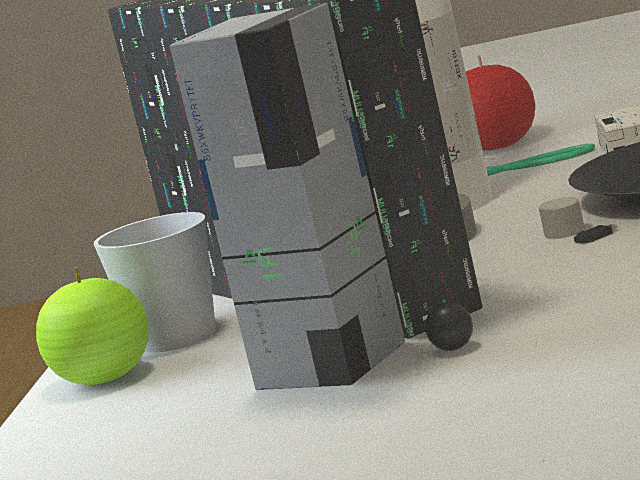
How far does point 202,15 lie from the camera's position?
133.1cm

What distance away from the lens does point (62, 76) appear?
14.691 feet

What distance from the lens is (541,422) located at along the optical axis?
3.388 feet

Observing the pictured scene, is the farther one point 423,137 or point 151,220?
point 151,220

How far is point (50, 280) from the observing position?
459.5 centimetres

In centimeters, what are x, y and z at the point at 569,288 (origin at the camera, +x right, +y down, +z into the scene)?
(15.7, 3.1, 126.0)

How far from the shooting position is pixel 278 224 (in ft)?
3.796

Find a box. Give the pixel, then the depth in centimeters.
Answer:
[289,197], 114.8 centimeters

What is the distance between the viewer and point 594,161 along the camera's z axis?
59.09 inches

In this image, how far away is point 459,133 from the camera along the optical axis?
1512mm

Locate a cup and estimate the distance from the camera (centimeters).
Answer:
(165, 276), 131.6 centimeters

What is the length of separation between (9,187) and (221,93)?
11.355ft

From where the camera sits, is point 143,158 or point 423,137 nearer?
point 423,137

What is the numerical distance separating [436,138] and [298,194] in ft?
0.416

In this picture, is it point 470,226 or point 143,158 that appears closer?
point 470,226

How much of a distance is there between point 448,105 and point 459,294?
289 millimetres

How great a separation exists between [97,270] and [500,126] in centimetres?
297.5

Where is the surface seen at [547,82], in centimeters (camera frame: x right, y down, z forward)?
(22.6, -15.6, 198.1)

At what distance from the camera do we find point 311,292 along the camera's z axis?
3.809 feet
